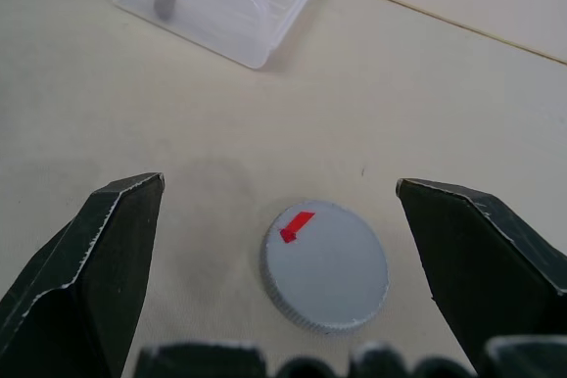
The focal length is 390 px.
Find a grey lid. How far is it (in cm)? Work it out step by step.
Pixel: (324, 269)
Edges: (264, 238), (384, 298)
Apparent size = sqrt((384 - 264)^2 + (298 - 238)^2) = 134 px
Actual size ≈ 4.9 cm
Distance from the camera = focal length * actual size / apparent size = 390 * 4.9 / 134 = 14.3 cm
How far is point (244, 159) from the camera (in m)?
0.172
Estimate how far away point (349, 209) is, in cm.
16.6
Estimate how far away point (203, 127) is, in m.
0.177
